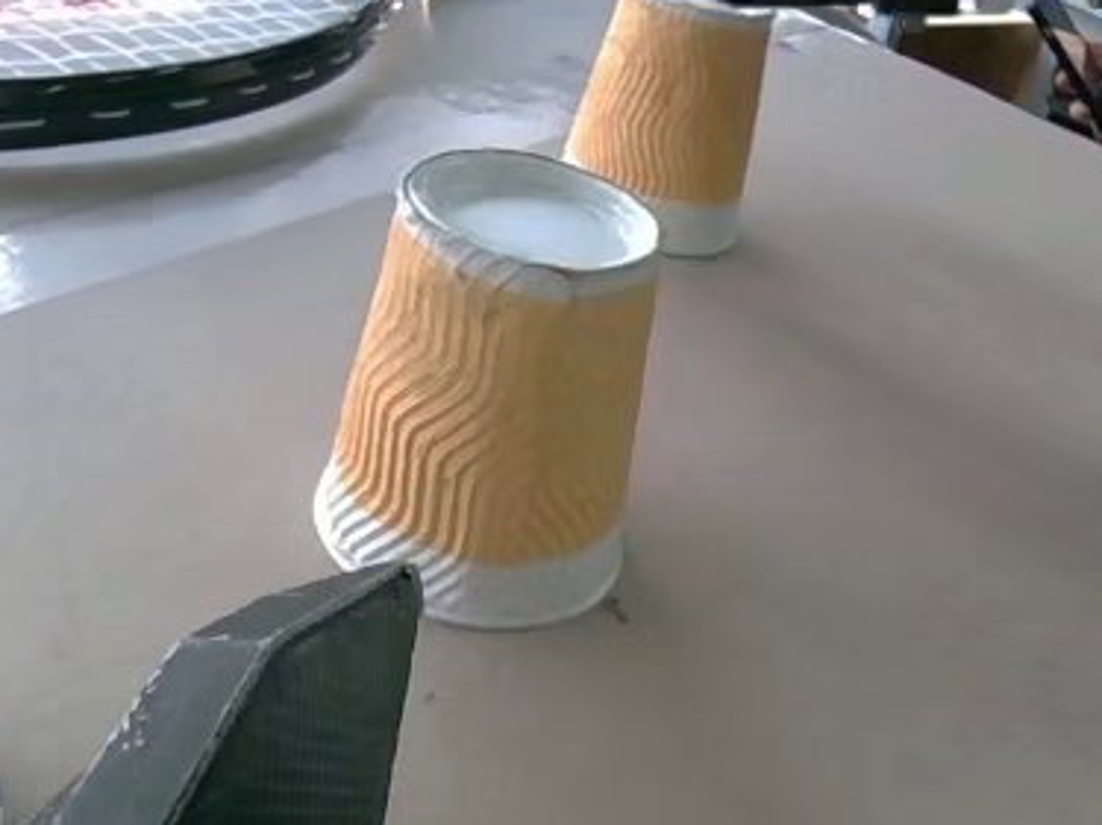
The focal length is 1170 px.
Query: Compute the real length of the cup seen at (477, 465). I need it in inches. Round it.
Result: It measures roughly 4in.
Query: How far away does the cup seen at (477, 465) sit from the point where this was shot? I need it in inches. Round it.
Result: About 9in from the camera.
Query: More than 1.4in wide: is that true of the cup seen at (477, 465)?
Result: yes
